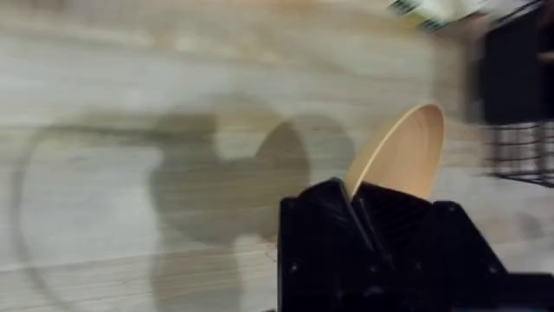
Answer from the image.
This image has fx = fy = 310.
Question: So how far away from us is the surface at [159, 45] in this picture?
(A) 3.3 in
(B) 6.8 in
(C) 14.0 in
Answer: C

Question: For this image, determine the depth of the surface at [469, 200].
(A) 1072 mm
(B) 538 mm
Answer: B

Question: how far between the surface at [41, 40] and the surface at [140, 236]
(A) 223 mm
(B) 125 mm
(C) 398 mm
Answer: A

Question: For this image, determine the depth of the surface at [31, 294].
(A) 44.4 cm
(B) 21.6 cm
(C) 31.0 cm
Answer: C

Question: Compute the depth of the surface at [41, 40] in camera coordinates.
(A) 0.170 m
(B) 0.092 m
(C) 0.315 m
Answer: C

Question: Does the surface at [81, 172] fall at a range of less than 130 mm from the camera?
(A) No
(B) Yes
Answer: A

